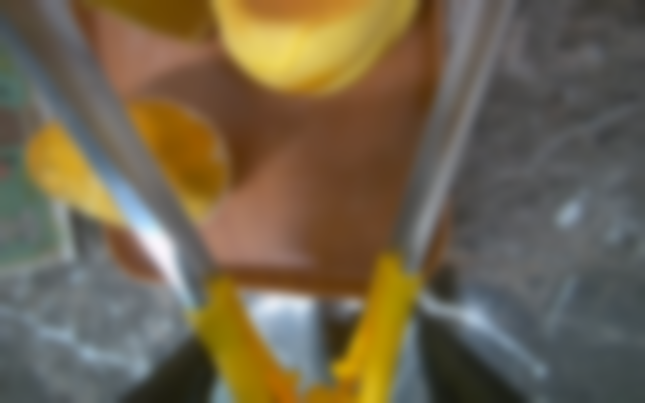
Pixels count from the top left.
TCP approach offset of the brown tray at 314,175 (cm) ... 5.2
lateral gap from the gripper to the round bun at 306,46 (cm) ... left by 0.6
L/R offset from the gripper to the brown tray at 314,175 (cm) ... left by 0.5
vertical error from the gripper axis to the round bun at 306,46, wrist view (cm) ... up by 9.7
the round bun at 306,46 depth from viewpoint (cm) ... 7.2
